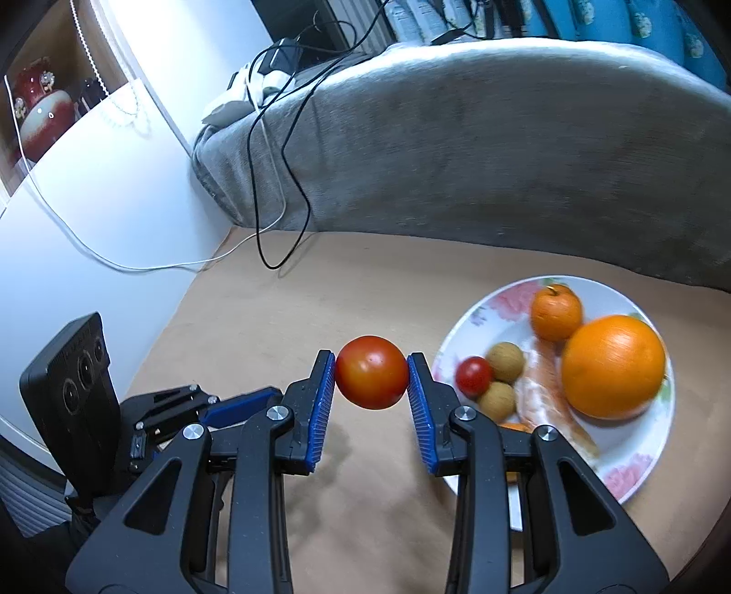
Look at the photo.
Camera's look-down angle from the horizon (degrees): 47
